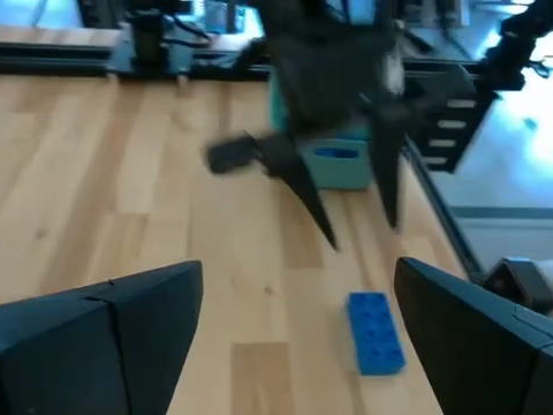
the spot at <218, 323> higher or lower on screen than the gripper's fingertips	Lower.
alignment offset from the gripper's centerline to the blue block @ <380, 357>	Right by 3.1 inches and down by 5.9 inches.
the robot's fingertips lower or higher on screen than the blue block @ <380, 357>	Higher.
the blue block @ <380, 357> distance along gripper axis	5.3 inches.
